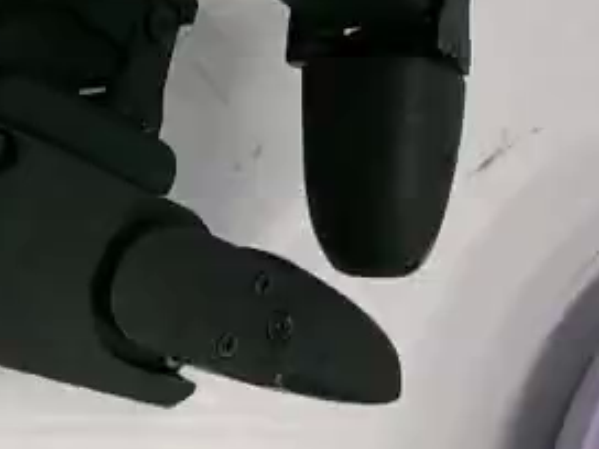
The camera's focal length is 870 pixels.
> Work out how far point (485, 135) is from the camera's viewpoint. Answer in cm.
23 centimetres.
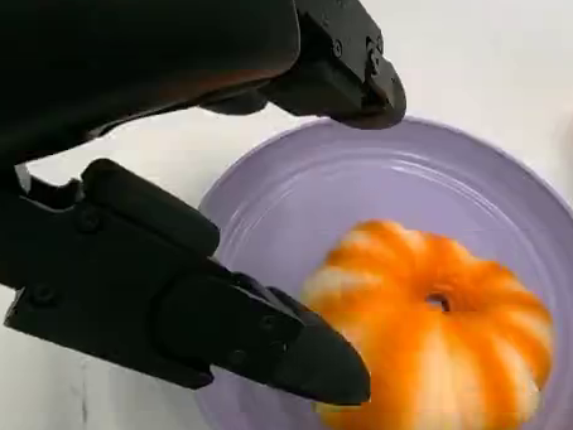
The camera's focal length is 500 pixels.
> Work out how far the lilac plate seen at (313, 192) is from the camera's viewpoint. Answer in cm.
27 centimetres.
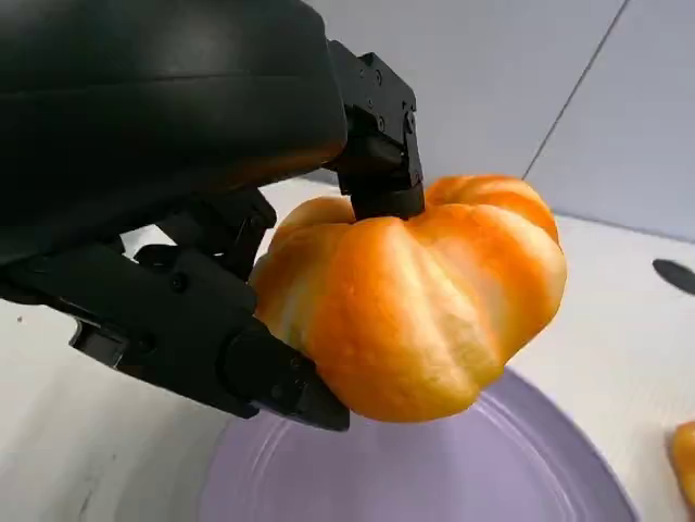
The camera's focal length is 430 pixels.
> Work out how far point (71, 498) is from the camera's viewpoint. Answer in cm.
18 centimetres.
